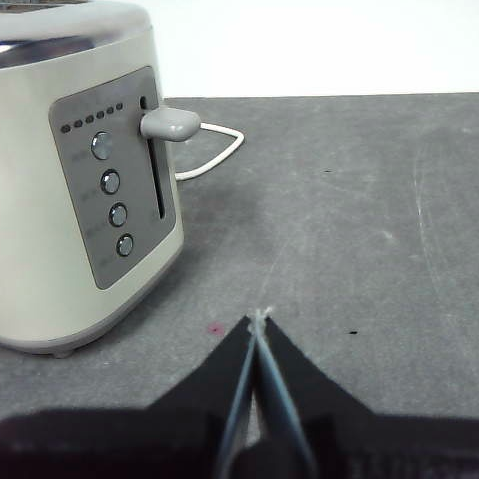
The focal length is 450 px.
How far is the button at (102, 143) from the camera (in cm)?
23.3
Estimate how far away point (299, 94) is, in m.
0.744
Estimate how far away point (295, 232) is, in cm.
39.4
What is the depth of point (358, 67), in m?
0.715
